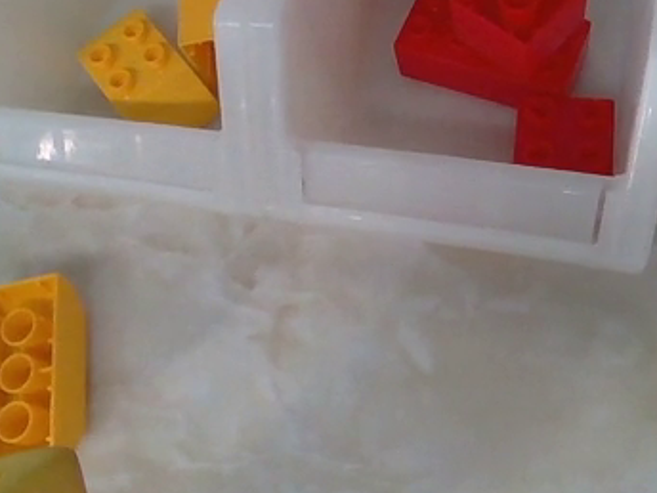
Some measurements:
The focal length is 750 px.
Would a small pan to the right move the tray at [453, 222] closer to the edge of the picture?
Answer: No
Which way must the camera pan, right or left, for the yellow brick at [25, 367] to arrive at the middle of the frame?
Answer: Left
To come at the yellow brick at [25, 367] from its side facing away from the gripper, should you approach it from its left or right, in the camera's view?
Answer: Left
